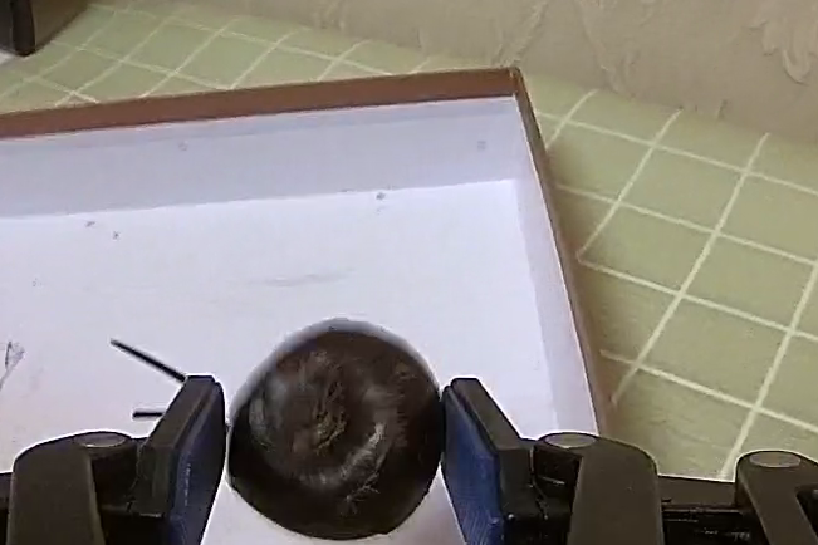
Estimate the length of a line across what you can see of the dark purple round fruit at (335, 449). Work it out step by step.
True size ≈ 3.1 cm
Opposite edges: (322, 539), (355, 323)
Size in pixels = sqrt((355 - 322)^2 + (539 - 323)^2) = 219 px
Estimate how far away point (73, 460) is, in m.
0.09
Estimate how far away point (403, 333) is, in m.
0.28
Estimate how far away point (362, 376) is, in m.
0.12
